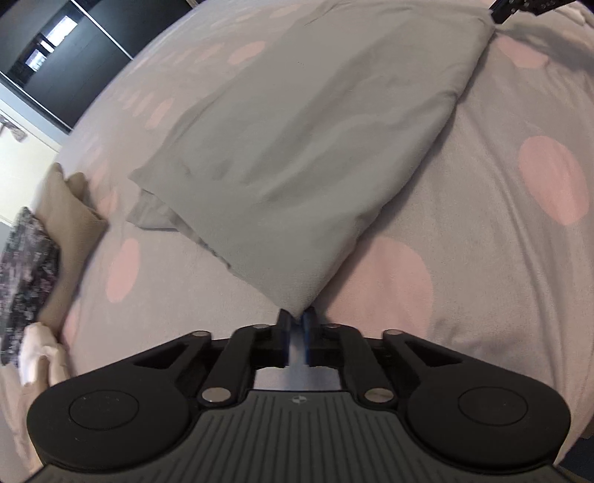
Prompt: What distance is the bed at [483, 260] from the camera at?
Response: 0.140 m

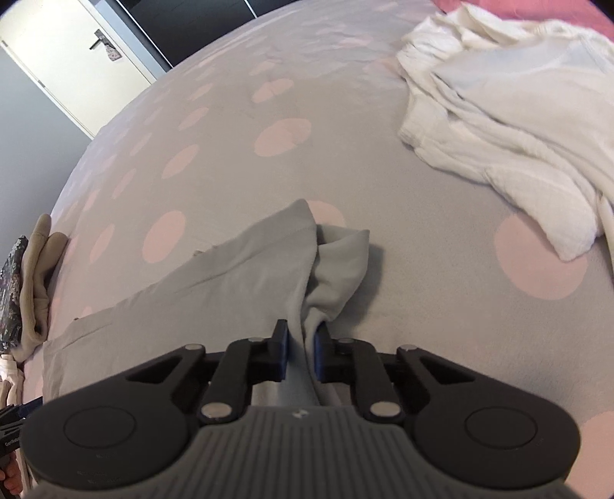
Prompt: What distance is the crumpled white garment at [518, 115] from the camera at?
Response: 0.163 m

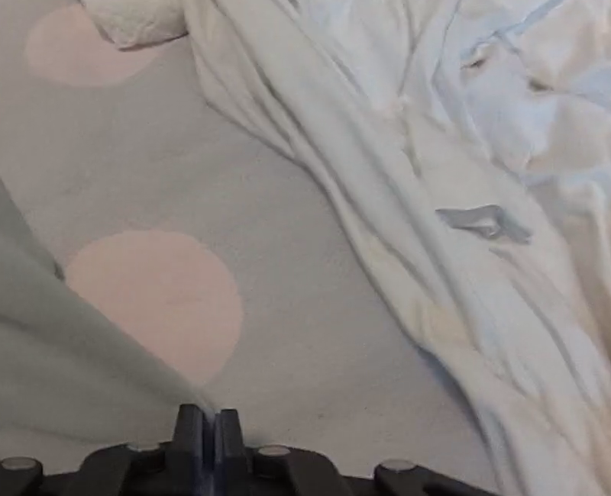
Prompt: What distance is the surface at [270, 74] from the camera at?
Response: 0.231 m

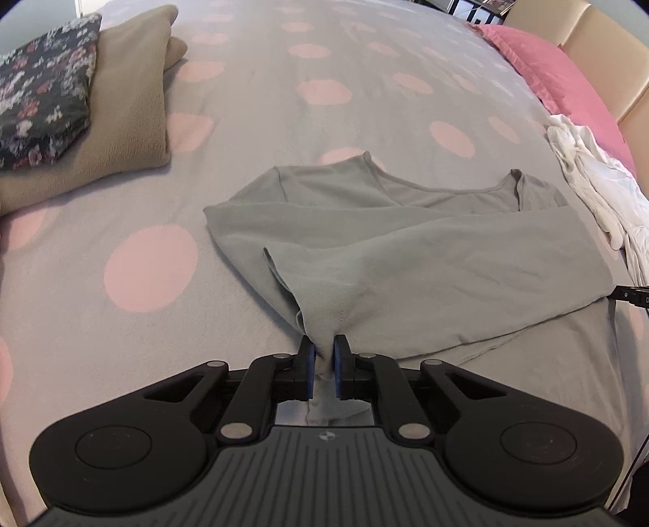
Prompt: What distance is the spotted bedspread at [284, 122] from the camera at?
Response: 0.299 m

